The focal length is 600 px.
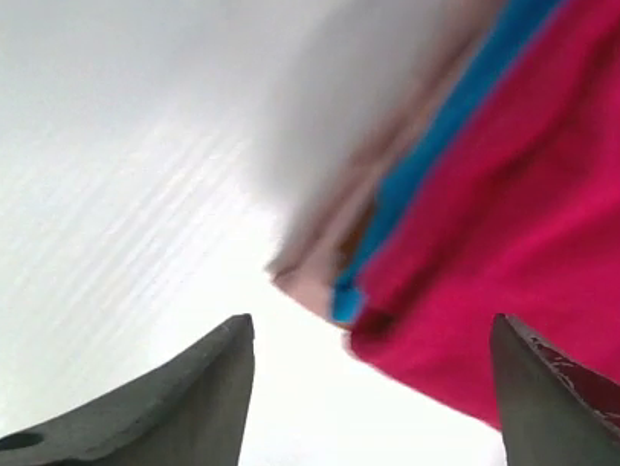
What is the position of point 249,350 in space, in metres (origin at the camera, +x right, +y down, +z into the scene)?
(-0.014, 0.028, 0.143)

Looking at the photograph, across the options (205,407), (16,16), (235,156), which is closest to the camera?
(205,407)

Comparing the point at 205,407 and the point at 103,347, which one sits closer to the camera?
the point at 205,407

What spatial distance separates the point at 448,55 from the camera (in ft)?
0.73

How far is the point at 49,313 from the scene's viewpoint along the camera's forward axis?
225 millimetres

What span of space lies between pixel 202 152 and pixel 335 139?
49 mm

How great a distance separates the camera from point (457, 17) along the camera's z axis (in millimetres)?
219

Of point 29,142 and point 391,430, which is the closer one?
point 29,142

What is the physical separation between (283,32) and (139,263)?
0.322 feet

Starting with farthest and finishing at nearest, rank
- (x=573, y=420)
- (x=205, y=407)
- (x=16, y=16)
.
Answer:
(x=16, y=16), (x=205, y=407), (x=573, y=420)

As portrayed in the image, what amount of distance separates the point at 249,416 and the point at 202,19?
161 millimetres

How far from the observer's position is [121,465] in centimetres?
7.4

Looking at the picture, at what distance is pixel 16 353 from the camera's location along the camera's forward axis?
228 millimetres

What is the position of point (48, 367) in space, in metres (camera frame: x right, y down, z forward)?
(-0.098, 0.051, 0.232)

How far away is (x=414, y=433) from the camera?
28.2 centimetres

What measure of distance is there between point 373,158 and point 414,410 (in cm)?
12.6

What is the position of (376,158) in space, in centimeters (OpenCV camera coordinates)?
(2.6, -3.0, 23.1)

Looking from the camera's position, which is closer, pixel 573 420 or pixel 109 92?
pixel 573 420

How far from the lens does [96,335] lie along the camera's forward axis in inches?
9.13

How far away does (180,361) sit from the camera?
0.11m

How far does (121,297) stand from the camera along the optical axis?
22.9 cm

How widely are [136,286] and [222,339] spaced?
0.11 meters

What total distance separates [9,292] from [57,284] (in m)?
0.01
